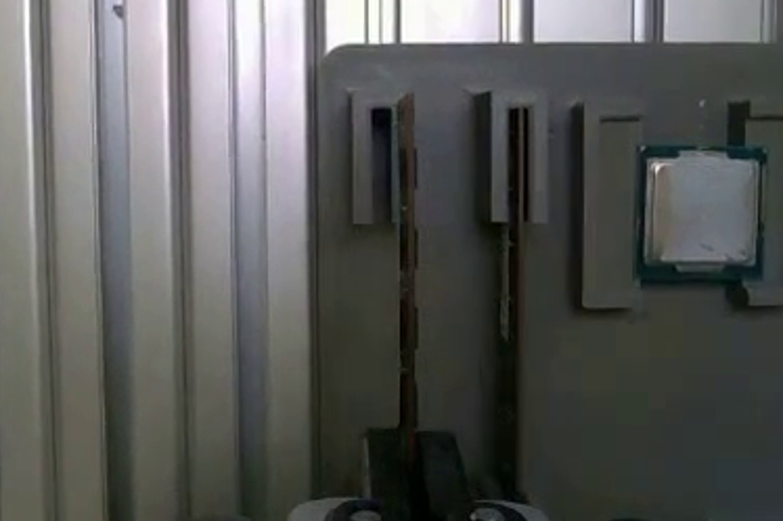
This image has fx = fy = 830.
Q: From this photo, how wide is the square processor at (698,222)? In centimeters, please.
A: ~3.4 cm.
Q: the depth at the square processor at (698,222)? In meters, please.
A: ~0.226 m.
